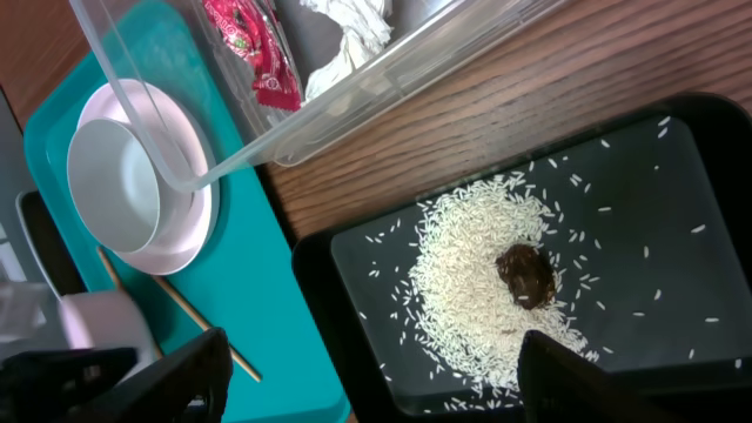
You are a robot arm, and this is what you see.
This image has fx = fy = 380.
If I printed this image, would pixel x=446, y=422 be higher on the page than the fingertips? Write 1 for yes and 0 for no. 0
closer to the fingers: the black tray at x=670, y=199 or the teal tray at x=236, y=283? the black tray
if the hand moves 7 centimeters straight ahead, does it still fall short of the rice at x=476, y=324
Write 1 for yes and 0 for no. 1
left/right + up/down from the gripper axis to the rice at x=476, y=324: right by 7.3 centimeters / down by 11.7 centimeters
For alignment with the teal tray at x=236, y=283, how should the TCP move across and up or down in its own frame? left by 13.1 centimeters / down by 14.3 centimeters
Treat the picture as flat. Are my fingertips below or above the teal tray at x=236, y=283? below
